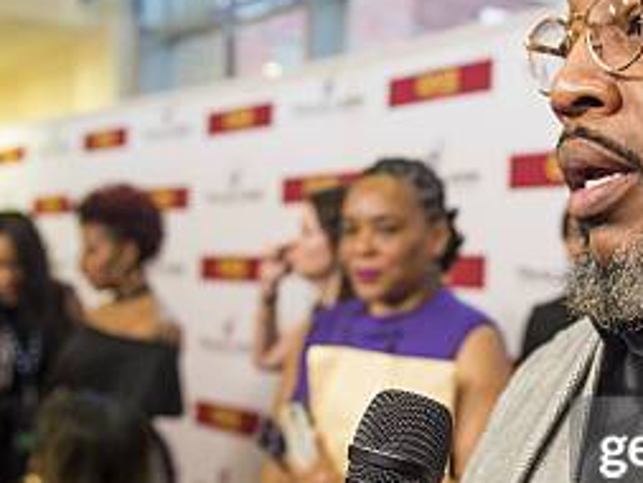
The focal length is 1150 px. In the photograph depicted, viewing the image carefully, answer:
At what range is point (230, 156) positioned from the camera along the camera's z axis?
15.7ft

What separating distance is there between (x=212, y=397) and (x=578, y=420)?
4.00 m

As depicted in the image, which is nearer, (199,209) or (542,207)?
(542,207)

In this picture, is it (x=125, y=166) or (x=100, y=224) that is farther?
(x=125, y=166)

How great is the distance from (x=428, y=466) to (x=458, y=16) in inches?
167

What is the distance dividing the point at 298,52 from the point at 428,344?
12.0 feet

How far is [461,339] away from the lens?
228 cm

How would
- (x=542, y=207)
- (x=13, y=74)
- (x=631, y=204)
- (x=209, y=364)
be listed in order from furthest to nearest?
(x=13, y=74) → (x=209, y=364) → (x=542, y=207) → (x=631, y=204)

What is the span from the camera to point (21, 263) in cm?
377

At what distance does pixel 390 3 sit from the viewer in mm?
5203

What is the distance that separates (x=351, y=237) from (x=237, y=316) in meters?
2.33

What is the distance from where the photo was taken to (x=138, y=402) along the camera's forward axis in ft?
11.1

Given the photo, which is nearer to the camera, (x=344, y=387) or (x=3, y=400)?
(x=344, y=387)

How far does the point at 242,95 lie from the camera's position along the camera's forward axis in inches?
185

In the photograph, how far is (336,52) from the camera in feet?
17.8

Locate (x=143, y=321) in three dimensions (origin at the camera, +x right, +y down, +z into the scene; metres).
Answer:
(-0.55, 0.25, 3.65)

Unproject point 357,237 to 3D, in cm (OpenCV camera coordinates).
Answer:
(8, -1, 248)

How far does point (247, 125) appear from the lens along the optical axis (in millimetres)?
4671

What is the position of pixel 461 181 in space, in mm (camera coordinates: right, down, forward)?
(422, -179, 3456)

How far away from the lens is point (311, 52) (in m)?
5.45

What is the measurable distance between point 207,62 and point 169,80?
0.35m

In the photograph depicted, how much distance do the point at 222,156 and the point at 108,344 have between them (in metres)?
1.52

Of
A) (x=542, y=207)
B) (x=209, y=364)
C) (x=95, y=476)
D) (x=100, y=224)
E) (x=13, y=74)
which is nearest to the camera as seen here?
(x=95, y=476)
